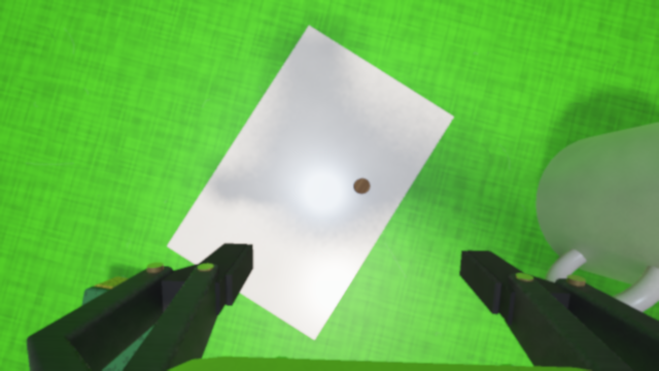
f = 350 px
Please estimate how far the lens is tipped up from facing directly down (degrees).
2
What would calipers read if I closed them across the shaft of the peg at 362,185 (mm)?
9
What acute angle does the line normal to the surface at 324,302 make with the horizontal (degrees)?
90
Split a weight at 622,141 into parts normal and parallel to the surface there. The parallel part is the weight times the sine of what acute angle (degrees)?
90
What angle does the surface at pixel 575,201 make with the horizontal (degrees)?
90
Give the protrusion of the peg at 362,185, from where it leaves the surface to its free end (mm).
9
